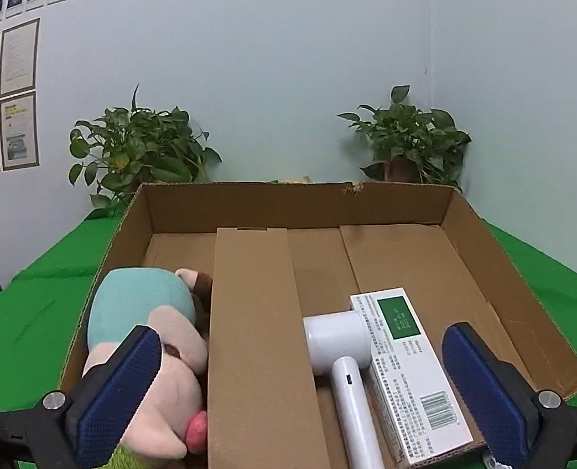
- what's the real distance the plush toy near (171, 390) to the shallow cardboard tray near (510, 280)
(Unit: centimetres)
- about 40.5 centimetres
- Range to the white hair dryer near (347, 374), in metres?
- about 0.280 metres
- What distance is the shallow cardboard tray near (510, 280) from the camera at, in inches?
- about 14.6 inches
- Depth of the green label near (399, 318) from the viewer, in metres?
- about 0.335 metres
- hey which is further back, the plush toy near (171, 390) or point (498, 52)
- point (498, 52)
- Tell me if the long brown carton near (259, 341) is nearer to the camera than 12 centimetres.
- nope
